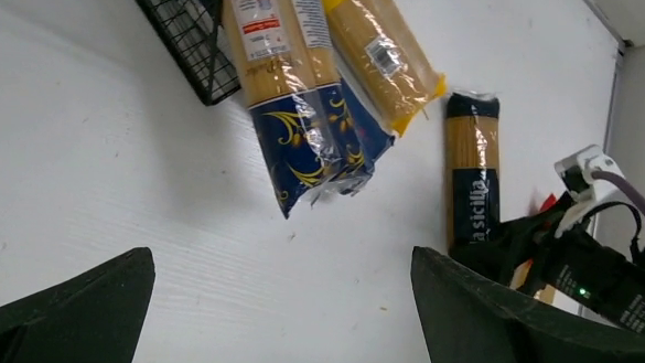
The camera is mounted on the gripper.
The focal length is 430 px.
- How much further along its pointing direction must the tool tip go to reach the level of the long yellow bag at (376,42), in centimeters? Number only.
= 29.9
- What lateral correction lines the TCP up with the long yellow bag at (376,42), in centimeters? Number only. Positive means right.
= 8.3
